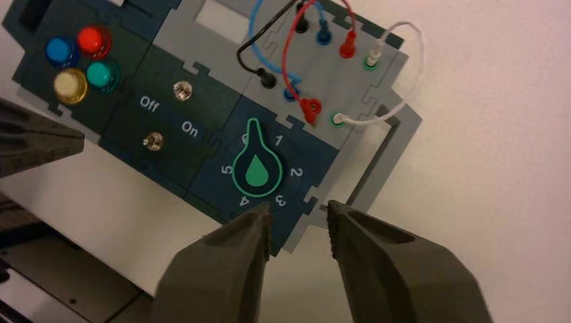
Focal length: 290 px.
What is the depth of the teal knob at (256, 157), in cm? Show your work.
True span ≈ 3.6 cm
Endpoints: (232, 171), (271, 150)
Span in the image = √((271 − 232)² + (171 − 150)²) = 44 px
Distance from the camera = focal length × true span / span in the image = 290 × 3.6 / 44 = 23.7 cm
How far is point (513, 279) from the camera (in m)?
0.31
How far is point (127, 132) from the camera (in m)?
0.27
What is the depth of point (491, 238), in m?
0.32
